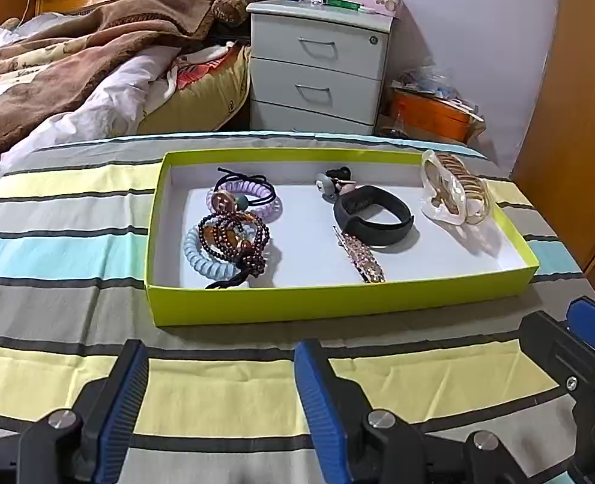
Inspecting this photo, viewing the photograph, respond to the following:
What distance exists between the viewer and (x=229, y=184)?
0.298m

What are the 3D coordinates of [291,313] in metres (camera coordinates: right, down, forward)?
(-0.003, 0.041, 0.209)

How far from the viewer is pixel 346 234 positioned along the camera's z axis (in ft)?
0.888

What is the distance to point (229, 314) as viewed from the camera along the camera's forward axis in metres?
0.200

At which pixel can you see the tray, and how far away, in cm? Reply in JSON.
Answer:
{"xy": [322, 305], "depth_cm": 20.8}

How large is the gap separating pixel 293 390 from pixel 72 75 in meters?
0.860

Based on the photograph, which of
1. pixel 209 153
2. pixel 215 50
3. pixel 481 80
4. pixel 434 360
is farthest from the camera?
pixel 481 80

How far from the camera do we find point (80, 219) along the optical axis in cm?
25.7

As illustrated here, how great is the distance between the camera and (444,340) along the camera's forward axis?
0.725ft

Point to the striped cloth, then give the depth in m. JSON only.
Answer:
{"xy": [33, 296], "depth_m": 0.195}

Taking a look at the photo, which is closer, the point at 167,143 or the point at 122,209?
the point at 122,209

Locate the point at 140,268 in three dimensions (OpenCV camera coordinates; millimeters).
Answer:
(-103, 17, 228)

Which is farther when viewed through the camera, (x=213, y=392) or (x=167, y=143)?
(x=167, y=143)

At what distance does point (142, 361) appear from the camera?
10.4 centimetres

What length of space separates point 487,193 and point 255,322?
211 mm

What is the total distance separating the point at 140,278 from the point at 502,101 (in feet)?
4.918

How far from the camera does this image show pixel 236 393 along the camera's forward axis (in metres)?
0.177

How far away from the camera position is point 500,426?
0.584ft

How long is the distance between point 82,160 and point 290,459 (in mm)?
335
